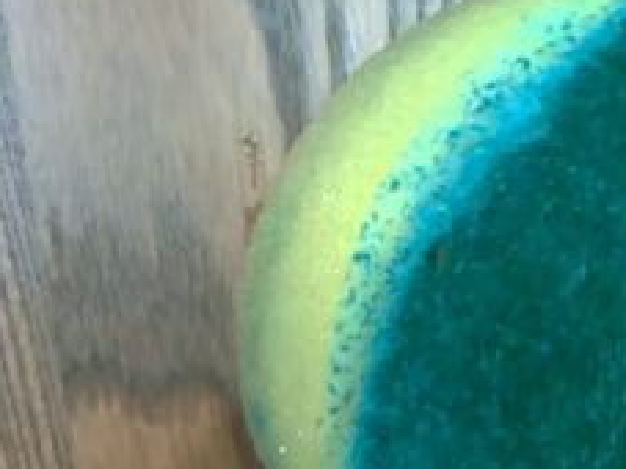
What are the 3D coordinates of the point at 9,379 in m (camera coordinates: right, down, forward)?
(-0.068, 0.034, 0.221)

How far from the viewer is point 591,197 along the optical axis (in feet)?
0.236

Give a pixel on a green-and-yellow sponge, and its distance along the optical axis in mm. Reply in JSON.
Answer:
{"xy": [580, 335], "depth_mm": 72}

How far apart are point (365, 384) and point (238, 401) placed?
0.155 m

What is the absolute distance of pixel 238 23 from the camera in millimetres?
224

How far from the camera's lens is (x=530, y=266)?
0.071 metres

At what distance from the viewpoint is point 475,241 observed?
0.070 meters

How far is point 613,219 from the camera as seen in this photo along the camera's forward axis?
7.3 centimetres

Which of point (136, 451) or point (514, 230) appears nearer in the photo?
point (514, 230)

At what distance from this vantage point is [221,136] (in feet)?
0.732

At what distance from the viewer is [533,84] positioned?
72 millimetres

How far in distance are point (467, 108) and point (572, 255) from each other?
0.015 m

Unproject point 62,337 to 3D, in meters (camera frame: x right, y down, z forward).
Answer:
(-0.056, 0.024, 0.221)

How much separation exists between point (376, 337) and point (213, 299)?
0.155 m

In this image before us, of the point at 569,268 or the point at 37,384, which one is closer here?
the point at 569,268

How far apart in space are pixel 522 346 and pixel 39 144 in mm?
173

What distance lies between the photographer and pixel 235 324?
0.221m
